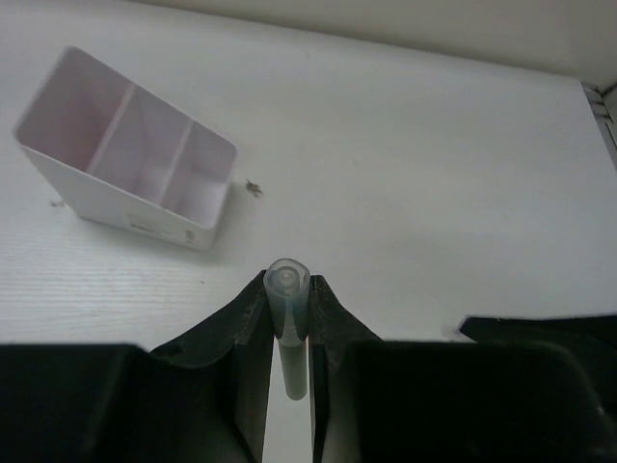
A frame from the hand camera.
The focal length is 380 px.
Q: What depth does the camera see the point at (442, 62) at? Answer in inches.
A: 23 inches.
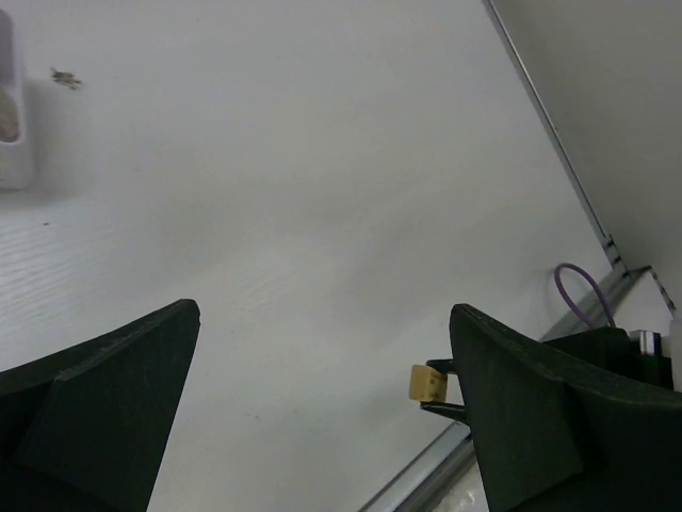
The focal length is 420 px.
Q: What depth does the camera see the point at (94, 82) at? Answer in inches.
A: 13 inches.
